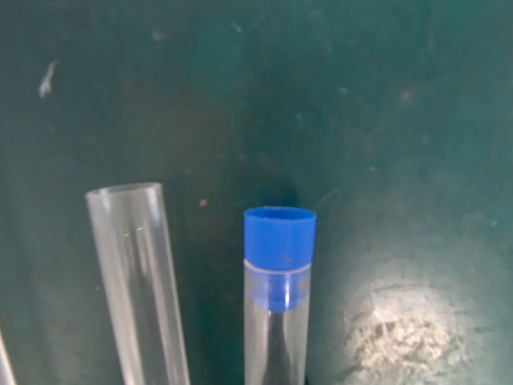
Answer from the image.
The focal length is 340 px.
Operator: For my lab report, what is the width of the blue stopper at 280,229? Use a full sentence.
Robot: Side to side, the width of the blue stopper at 280,229 is about 15mm.
